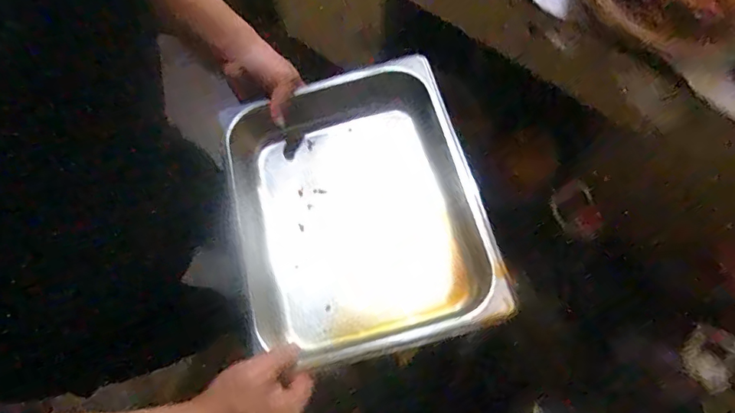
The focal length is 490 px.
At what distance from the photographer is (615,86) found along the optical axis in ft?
2.198

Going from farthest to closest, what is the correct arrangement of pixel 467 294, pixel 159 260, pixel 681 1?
1. pixel 681 1
2. pixel 467 294
3. pixel 159 260

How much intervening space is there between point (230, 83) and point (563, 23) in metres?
0.442

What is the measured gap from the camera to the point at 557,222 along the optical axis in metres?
0.779

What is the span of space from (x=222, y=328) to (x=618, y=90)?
0.592 meters

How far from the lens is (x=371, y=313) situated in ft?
1.793

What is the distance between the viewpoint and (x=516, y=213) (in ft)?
2.674

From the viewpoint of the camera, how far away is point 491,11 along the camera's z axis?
70.4 cm

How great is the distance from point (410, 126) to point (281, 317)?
0.283m

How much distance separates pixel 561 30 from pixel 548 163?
209mm

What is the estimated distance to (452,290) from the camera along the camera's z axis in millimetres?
535

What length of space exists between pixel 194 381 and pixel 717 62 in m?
0.699

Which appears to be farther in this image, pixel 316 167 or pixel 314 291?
pixel 316 167

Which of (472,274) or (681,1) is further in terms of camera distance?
(681,1)

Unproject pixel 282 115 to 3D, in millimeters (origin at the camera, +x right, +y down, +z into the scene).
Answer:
(-102, -110, 585)

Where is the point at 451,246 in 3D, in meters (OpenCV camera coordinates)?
(0.096, 0.046, 0.556)

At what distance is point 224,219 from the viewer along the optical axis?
536 mm

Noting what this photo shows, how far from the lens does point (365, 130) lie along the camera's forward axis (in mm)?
627

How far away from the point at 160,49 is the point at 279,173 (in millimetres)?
194

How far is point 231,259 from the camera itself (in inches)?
20.53

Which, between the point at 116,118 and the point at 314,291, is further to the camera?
the point at 314,291

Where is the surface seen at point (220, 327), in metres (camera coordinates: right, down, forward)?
(-0.144, 0.119, 0.479)

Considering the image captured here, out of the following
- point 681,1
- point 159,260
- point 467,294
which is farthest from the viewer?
point 681,1
